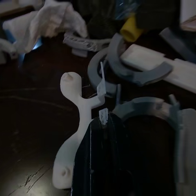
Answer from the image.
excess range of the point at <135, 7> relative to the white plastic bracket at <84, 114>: 4 centimeters
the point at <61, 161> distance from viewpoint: 10 centimeters
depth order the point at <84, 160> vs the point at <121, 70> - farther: the point at <121, 70>
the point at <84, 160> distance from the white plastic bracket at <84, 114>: 5 centimeters
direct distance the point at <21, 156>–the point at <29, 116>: 3 centimeters
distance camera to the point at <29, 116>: 14 centimeters
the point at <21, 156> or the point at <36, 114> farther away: the point at <36, 114>
